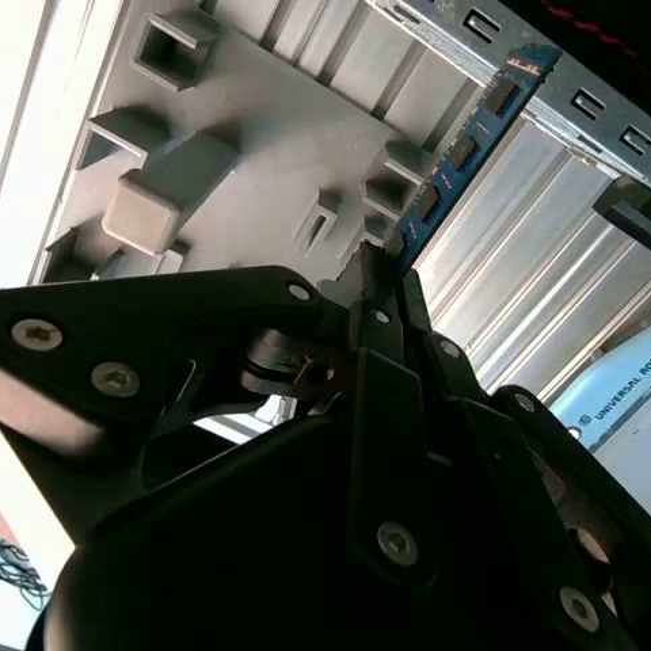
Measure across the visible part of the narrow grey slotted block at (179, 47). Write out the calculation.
Real size ≈ 3.9 cm
Endpoints: (140, 33), (204, 57)
Size in the image = √((204 − 140)² + (57 − 33)²) = 68 px
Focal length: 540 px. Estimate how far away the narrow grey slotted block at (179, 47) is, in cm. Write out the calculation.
Distance from the camera = focal length × real size / size in the image = 540 × 3.9 / 68 = 31.0 cm
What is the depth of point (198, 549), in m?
0.062
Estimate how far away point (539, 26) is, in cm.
17.1
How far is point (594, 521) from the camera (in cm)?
10.2
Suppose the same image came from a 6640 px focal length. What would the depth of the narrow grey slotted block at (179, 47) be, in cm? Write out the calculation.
Distance from the camera = focal length × real size / size in the image = 6640 × 3.9 / 68 = 380.8 cm
